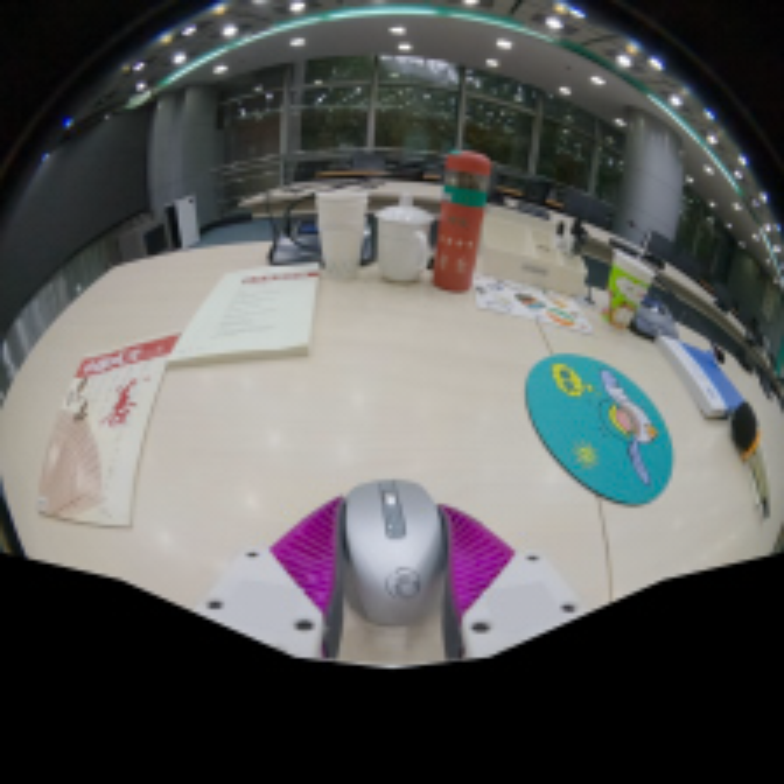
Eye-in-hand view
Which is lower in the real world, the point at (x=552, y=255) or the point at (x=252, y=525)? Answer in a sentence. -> The point at (x=252, y=525) is lower.
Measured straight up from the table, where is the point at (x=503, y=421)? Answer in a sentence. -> Its height is 0.000 metres.
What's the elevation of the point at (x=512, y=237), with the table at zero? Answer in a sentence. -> It's 0.073 metres up.
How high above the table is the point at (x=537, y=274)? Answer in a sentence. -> Its height is 0.026 metres.
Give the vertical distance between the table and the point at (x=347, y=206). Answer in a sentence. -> Its height is 0.123 metres.
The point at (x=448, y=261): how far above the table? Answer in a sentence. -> It's 0.049 metres up.
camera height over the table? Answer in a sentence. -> The camera is at 0.200 metres.
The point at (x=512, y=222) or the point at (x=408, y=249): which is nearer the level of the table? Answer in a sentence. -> It's the point at (x=408, y=249).
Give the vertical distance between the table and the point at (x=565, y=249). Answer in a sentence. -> Its height is 0.079 metres.
